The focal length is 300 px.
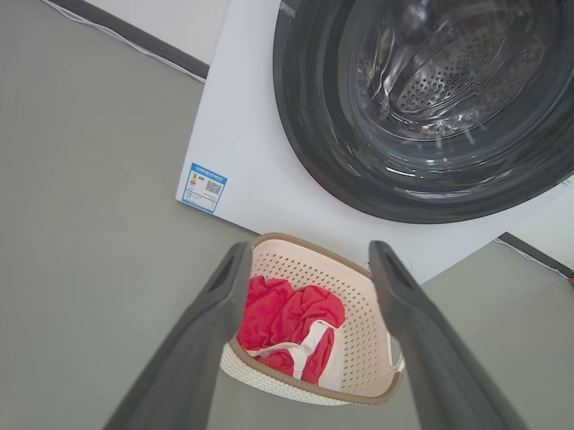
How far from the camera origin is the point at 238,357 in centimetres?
37.1

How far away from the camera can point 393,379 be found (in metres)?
0.438

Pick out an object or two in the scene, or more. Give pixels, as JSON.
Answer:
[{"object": "basket", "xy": [351, 311]}]

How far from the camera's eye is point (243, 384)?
47.8 cm

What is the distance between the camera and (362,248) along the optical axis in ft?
2.063
